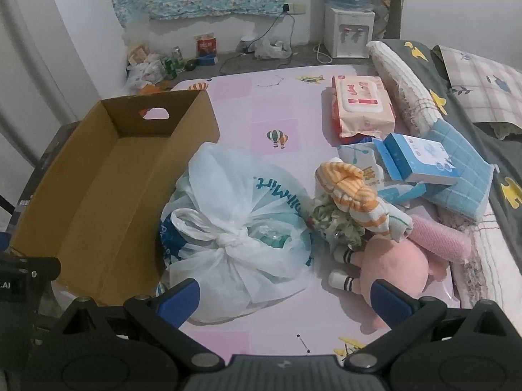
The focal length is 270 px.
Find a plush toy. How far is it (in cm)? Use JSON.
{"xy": [392, 269], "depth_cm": 30.0}
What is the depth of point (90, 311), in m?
0.069
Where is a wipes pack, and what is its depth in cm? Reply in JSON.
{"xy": [363, 106], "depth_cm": 48.3}
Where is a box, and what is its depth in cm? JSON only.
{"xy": [101, 201], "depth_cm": 43.7}
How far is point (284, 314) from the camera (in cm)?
35.0
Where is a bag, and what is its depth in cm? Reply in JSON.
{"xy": [237, 230], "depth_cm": 29.7}
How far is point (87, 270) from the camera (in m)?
0.372
